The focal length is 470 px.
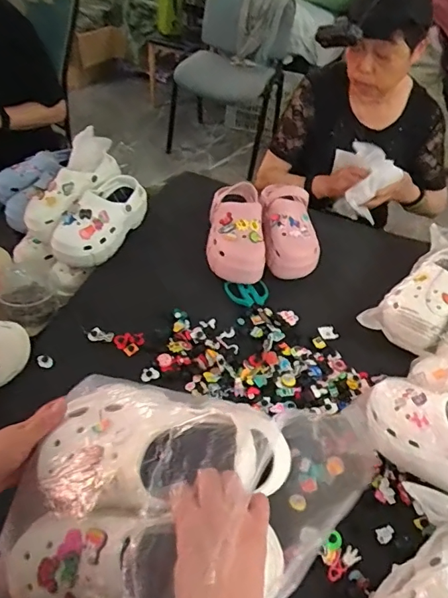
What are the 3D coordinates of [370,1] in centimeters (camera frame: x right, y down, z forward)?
(29.7, -60.3, 95.8)

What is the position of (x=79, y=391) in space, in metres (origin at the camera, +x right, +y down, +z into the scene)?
(-0.170, 0.109, 0.555)

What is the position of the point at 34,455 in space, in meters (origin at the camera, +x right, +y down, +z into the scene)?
(-0.195, 0.161, 0.486)

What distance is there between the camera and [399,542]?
65.0 cm

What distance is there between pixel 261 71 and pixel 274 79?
131 mm

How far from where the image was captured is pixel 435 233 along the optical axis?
1.01 m

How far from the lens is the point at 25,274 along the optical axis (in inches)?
36.36

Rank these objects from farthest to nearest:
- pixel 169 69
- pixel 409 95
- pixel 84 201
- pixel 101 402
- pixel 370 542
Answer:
pixel 169 69, pixel 409 95, pixel 84 201, pixel 370 542, pixel 101 402

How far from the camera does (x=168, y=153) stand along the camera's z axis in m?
2.40

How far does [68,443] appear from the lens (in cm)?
48.7

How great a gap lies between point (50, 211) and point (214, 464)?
2.339 ft

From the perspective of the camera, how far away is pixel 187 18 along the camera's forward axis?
2.28 meters

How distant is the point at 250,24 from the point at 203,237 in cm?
165.8

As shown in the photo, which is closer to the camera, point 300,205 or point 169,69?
point 300,205

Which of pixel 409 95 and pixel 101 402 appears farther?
pixel 409 95

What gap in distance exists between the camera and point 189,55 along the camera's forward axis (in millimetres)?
2230

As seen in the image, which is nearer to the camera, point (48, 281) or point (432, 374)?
point (432, 374)

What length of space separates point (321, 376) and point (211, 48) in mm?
1994

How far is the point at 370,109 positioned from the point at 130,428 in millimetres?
1008

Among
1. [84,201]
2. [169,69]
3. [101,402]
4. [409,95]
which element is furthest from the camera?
[169,69]

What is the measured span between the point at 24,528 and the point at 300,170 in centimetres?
106.0

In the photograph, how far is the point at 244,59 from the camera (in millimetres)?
2256

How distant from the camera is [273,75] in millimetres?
2253
